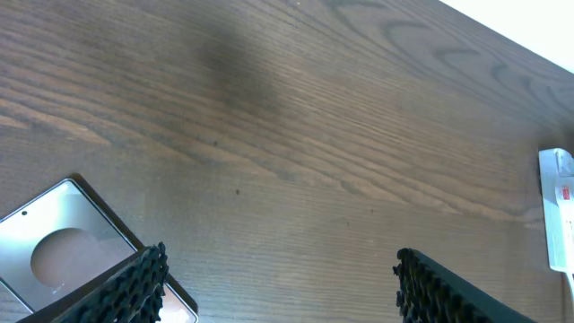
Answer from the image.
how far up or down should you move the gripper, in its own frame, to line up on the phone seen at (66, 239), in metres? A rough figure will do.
down 0.08 m
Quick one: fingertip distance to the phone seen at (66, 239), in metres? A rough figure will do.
0.22 m
